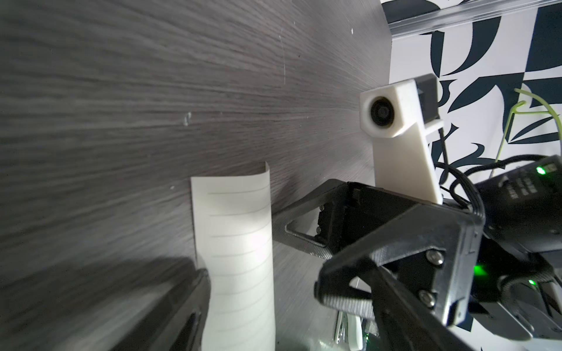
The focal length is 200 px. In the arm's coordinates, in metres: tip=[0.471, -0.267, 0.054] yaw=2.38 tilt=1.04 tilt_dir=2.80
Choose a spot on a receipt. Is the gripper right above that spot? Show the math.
Receipt: pixel (234, 243)
Going straight down, the gripper lands at: (249, 263)
Gap right in the image ≈ -0.007 m
Gap up in the image ≈ 0.013 m
Image right, in the arm's axes = (cos(yaw), sin(yaw)) = (cos(2.38), sin(2.38)) = (-0.724, 0.690)
Image up, in the arm's axes = (-sin(yaw), cos(yaw)) = (-0.690, -0.724)
Move = gap right × image right + gap up × image up = -0.007 × (-0.724, 0.690) + 0.013 × (-0.690, -0.724) = (-0.004, -0.014) m
New position = tip + move = (0.471, -0.267) + (-0.004, -0.014) = (0.467, -0.281) m
Distance to move = √((-0.004)² + (-0.014)²) = 0.015 m
Lined up (within 0.02 m)? 0.015 < 0.02, so yes
